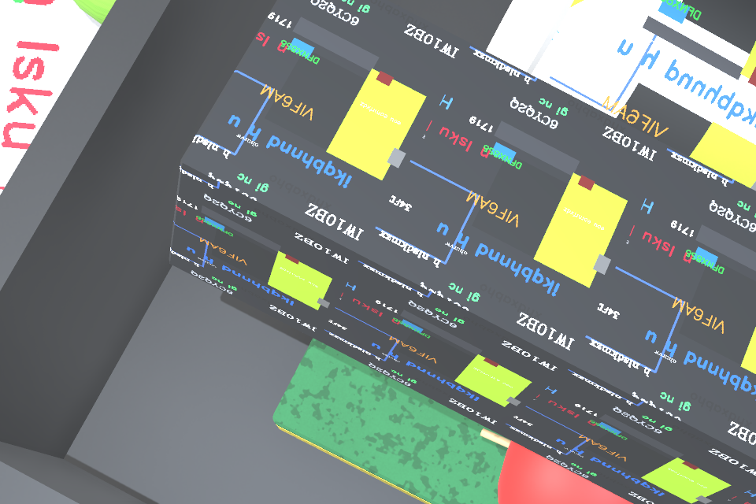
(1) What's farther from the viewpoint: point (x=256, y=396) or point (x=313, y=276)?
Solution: Farther: point (x=256, y=396)
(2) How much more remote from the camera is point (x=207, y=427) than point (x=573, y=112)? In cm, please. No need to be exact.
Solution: I'd say 17 centimetres.
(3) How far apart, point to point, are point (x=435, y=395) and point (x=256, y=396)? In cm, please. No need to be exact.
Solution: 15 centimetres
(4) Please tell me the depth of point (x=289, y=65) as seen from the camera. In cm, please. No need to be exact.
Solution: Roughly 34 centimetres.
